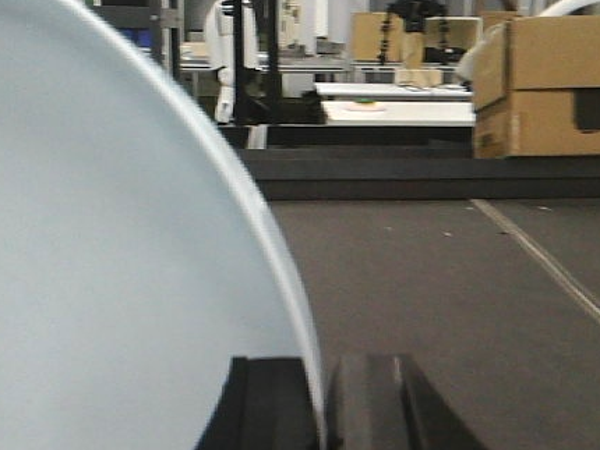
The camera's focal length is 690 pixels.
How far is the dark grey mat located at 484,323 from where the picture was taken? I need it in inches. About 32.0 inches.
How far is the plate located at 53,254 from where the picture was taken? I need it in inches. About 6.1 inches.
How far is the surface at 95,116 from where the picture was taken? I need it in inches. About 5.6 inches.
